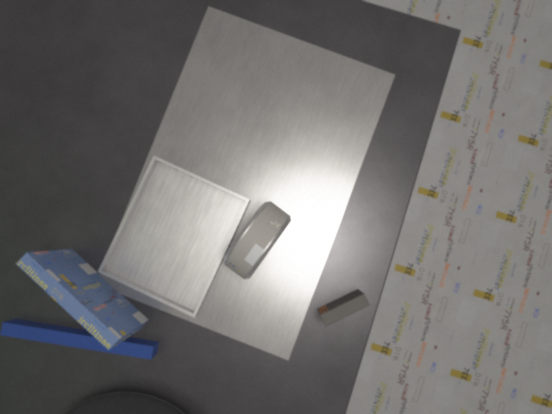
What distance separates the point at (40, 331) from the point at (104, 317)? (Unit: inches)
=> 4.5 inches.
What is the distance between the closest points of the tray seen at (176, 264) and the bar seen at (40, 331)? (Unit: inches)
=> 1.9 inches.
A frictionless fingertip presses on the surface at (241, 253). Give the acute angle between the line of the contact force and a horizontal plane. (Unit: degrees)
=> 64 deg.
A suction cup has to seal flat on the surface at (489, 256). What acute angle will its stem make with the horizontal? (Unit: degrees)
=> 90 deg.
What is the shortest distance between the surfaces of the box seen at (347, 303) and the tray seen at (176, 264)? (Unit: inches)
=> 4.9 inches.
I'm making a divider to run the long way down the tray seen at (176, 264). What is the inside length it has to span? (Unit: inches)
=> 5.6 inches.
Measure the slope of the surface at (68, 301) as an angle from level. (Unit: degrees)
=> 1 deg.
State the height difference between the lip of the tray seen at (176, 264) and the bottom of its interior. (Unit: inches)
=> 0.5 inches.
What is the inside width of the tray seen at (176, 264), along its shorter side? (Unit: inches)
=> 4.6 inches.
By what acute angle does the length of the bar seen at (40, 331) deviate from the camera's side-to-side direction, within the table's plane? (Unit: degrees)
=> 9 deg.
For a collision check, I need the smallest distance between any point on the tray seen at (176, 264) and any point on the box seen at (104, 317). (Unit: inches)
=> 0.3 inches.
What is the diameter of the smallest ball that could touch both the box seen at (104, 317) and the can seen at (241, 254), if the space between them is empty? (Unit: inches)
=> 4.6 inches.
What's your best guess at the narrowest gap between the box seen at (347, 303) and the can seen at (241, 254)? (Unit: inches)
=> 3.3 inches.
